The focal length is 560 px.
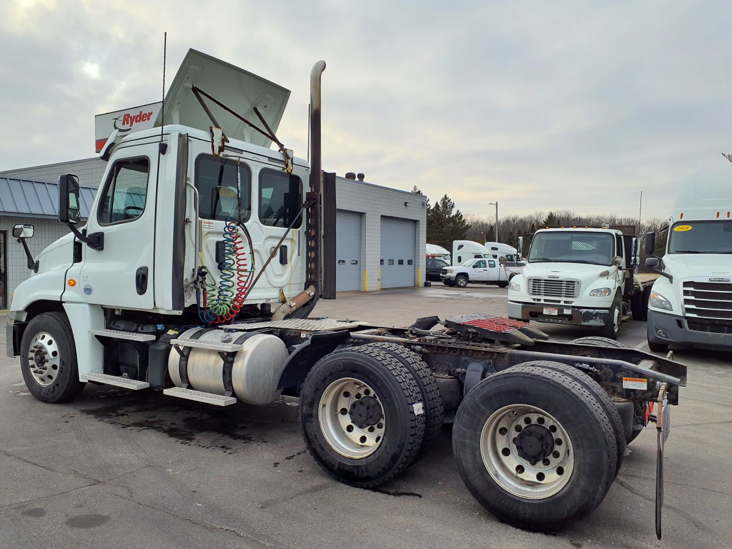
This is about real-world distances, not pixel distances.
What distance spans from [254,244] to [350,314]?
35.2ft

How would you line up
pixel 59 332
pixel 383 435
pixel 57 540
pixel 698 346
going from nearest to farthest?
pixel 57 540, pixel 383 435, pixel 59 332, pixel 698 346

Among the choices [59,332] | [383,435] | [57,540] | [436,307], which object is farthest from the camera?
[436,307]

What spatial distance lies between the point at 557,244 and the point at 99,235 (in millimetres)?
10166

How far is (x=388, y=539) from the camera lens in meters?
3.37

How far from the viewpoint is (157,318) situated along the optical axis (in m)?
6.02

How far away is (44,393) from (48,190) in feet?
43.6

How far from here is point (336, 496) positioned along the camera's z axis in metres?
4.01

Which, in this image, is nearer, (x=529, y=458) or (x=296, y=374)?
(x=529, y=458)

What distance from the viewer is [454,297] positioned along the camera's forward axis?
2412 cm

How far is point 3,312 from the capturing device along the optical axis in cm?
1648

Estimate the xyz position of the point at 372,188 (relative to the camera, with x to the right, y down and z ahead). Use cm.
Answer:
(32, -430, 2800)

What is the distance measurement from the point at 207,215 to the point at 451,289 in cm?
2564

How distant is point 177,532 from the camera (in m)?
3.45

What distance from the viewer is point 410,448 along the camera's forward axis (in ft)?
12.9

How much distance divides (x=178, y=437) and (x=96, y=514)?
1645mm

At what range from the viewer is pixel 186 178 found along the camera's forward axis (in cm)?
532

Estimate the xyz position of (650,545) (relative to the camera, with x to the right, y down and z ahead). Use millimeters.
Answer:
(1672, 1593, 3301)

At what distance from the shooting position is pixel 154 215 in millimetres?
5387

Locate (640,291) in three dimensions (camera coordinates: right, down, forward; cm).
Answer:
(737, 47, 1507)

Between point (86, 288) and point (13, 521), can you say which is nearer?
point (13, 521)

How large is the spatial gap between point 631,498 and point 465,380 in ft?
4.56

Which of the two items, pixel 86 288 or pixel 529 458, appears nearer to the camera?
pixel 529 458
